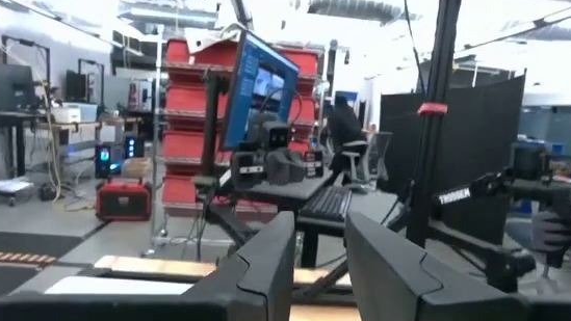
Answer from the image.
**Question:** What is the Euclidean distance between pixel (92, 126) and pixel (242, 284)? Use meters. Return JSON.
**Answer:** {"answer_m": 5.62}

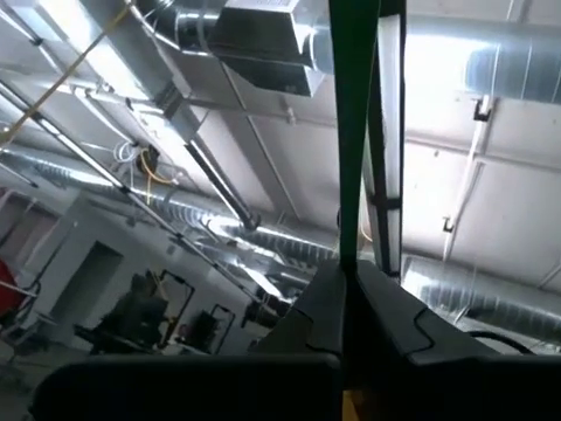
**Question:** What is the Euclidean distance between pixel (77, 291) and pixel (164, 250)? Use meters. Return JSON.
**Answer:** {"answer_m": 1.01}

